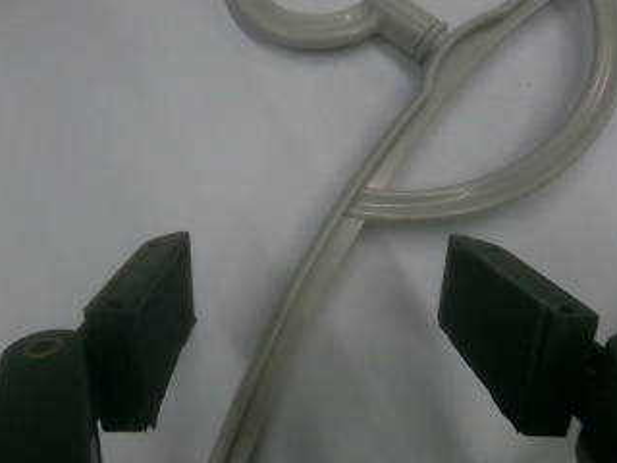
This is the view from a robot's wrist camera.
the point at 396,286 distance from viewpoint (cm) ... 12.7
the point at 189,163 depth value (cm) ... 13.4
estimated 3D distance, the point at 87,342 to the point at 396,286 (cm) ... 8.8
the point at 251,321 depth value (cm) ... 12.3
distance from camera to the point at 498,112 (cm) ... 14.3
Distance (the point at 134,371, the point at 498,112) (cm) ... 13.5
the point at 87,342 range from camera (cm) ... 6.3
